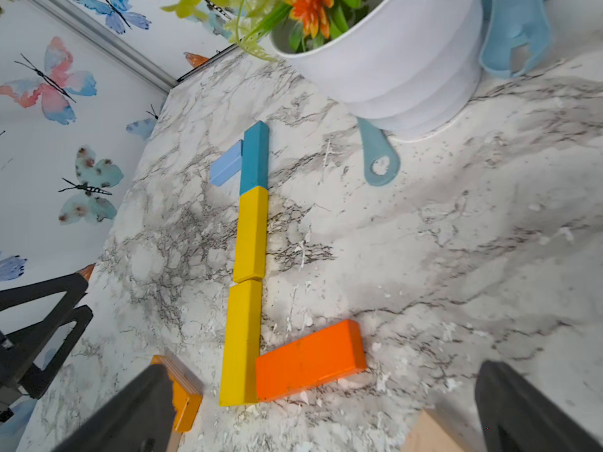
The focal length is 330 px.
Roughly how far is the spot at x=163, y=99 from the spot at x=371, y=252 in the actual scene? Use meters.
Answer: Straight line: 0.712 meters.
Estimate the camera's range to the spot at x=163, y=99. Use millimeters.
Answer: Around 772 millimeters.
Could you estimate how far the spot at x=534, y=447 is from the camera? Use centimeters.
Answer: I'd say 7.6 centimeters.
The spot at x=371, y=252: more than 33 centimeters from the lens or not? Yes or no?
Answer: no
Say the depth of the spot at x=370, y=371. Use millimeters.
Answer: Depth: 219 millimeters.
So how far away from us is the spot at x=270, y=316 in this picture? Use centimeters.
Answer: It's 29.4 centimeters away.
